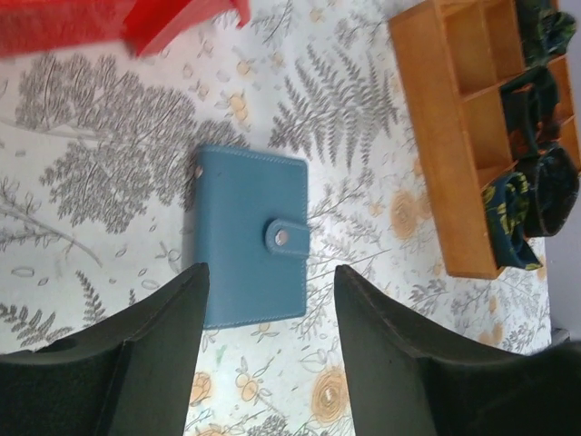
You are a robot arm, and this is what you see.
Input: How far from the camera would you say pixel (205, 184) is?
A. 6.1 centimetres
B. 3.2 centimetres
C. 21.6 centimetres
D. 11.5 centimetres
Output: C
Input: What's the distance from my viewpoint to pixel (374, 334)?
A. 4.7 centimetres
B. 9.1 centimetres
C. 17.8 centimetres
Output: B
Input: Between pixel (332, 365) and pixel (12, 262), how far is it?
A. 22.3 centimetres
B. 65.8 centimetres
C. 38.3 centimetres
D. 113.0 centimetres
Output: A
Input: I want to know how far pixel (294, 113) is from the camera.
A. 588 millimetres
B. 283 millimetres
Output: B
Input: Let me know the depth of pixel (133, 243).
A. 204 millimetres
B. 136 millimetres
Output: A
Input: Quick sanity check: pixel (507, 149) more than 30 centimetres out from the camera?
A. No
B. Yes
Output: B
